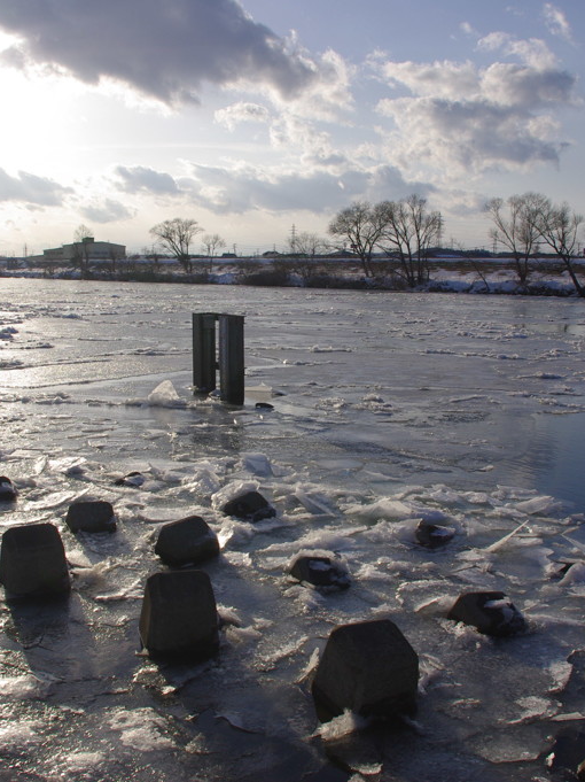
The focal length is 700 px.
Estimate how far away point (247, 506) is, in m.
4.730
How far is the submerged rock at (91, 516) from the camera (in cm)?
439.8
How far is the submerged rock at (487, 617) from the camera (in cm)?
333.0
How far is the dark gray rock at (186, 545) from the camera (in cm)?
399.2
